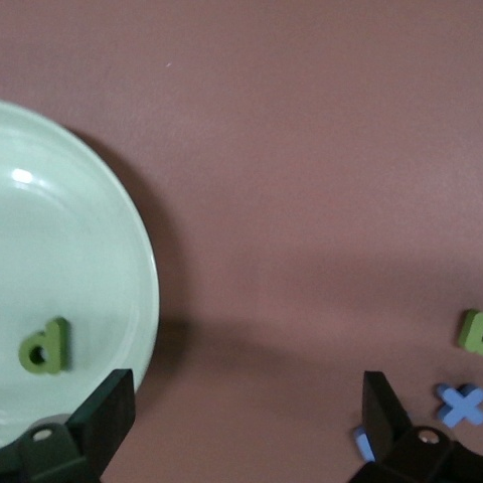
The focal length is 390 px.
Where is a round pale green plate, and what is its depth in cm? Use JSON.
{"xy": [49, 242], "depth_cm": 22.1}
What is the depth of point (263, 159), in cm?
22.1
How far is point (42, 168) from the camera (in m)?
0.216
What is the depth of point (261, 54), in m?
0.216
